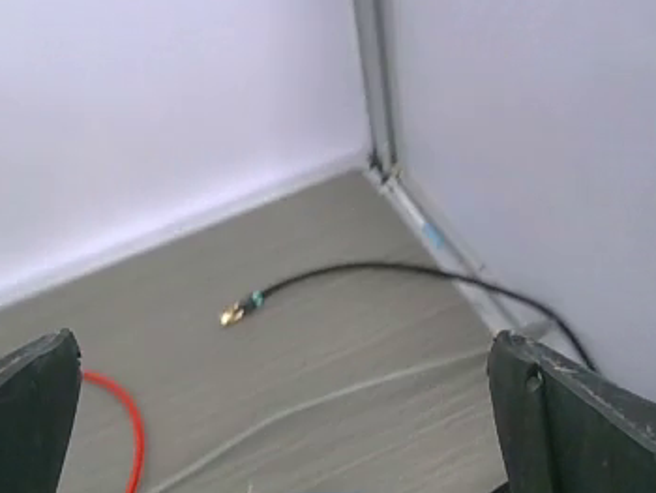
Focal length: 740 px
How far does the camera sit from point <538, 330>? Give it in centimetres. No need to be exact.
61 centimeters
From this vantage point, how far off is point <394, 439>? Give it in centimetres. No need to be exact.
56 centimeters
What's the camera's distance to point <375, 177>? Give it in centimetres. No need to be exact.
79 centimeters
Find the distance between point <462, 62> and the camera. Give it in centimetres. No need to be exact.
60 centimeters
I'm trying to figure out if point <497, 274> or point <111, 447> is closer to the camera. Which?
Point <111, 447>
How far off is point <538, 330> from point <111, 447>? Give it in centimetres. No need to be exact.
36 centimeters
